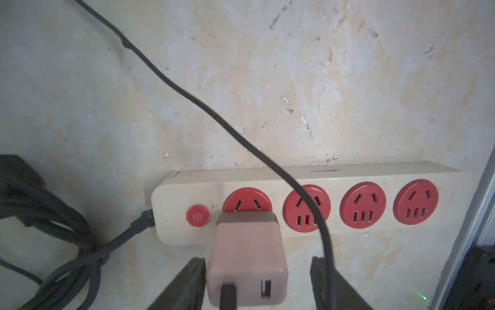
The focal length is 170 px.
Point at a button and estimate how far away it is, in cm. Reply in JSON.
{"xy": [198, 213], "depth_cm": 12.1}
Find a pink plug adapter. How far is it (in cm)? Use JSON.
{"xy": [246, 263], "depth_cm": 7.9}
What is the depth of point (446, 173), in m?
0.135
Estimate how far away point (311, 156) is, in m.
0.148
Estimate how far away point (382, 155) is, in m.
0.155
